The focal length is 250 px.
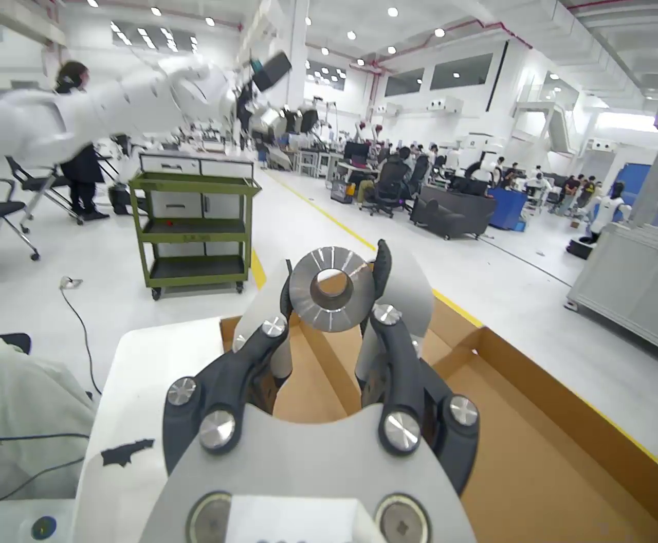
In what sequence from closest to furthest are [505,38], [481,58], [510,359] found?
[510,359] < [505,38] < [481,58]

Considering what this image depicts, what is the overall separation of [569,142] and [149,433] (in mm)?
8078

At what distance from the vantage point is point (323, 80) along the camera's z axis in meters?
6.308

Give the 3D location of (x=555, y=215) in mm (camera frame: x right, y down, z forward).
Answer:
(5623, -1136, 5497)

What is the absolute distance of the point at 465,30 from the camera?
4866 millimetres

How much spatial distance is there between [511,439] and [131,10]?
8641 millimetres

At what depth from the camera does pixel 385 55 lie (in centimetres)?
638.8

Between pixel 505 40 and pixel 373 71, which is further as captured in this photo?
pixel 373 71

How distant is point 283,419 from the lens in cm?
45.2

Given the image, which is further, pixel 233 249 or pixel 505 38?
pixel 505 38

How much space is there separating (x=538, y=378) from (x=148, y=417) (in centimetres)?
62.8

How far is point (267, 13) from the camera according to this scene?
4305 millimetres

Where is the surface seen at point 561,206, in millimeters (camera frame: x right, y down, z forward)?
(5524, -1303, 5241)

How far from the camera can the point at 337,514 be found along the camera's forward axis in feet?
0.143

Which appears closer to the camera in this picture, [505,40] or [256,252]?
[256,252]

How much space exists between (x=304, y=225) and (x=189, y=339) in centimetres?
259.9

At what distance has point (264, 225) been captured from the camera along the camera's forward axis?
2.940 meters

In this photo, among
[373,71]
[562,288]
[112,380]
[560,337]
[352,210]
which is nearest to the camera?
[112,380]

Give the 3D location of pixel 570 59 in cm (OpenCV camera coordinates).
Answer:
(503.9, -410.9, 423.2)

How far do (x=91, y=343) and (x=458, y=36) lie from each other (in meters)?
8.097

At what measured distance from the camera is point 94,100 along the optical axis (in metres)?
0.398

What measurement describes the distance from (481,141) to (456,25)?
11.938 feet

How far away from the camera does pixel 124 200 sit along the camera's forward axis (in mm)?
2658
